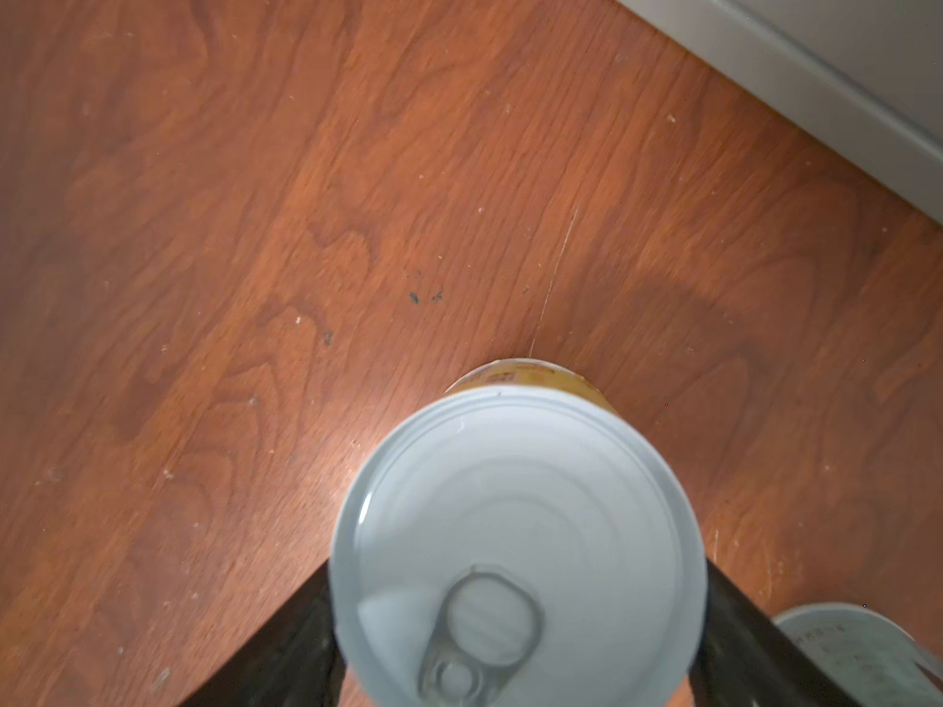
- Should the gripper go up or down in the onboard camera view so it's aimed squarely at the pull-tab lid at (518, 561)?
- Up, in the camera frame.
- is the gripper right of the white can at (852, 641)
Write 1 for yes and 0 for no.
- 0
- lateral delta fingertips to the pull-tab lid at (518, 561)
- 2 millimeters right.
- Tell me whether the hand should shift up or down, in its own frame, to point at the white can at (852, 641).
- Move down.
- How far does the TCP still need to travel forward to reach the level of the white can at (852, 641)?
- The white can at (852, 641) is 8 millimeters ahead.
